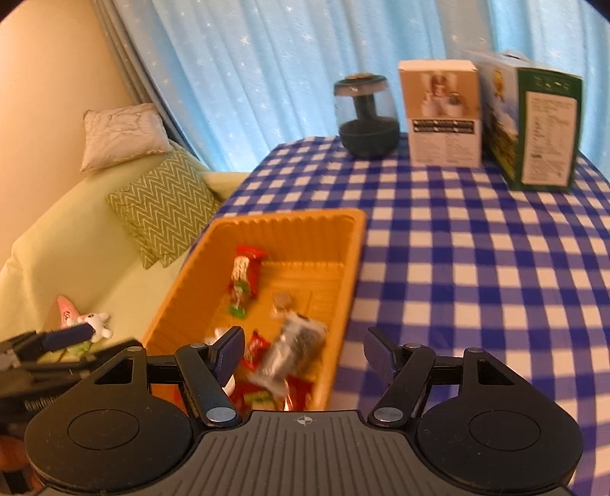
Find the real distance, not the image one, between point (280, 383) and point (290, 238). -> approximately 0.184 metres
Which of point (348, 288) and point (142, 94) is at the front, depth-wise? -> point (348, 288)
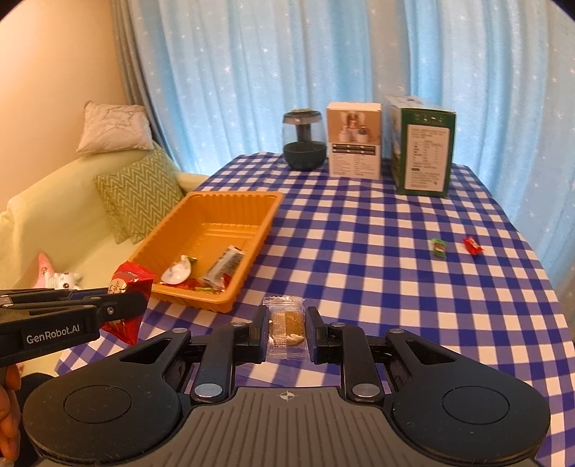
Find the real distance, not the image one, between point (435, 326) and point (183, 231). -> approximately 0.473 metres
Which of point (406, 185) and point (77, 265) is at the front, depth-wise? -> point (406, 185)
